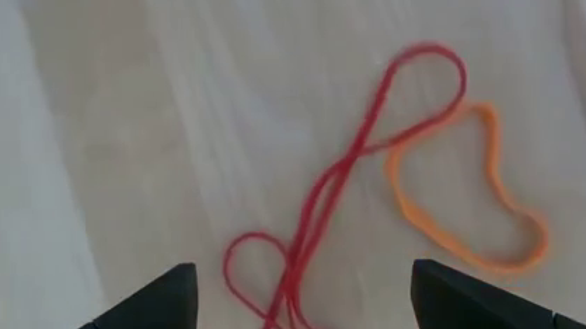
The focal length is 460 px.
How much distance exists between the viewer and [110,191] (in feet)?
0.548

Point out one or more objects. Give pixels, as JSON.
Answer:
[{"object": "red rubber band", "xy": [370, 136]}, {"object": "orange band", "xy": [467, 206]}]

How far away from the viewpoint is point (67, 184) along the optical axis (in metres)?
0.167

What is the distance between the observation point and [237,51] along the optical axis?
169mm

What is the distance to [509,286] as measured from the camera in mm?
165

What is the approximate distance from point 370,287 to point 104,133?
0.115 m

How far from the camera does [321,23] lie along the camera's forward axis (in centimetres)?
17.0

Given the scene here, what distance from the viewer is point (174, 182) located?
0.548 ft

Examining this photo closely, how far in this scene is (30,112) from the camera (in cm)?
16.8

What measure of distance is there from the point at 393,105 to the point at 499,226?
0.057 metres

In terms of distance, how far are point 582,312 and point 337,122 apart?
111 mm

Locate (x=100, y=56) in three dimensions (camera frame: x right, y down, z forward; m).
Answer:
(-0.073, -0.041, 0.169)

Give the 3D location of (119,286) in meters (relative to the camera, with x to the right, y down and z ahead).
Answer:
(-0.066, 0.046, 0.165)

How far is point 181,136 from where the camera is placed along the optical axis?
168mm

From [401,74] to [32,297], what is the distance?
0.162m
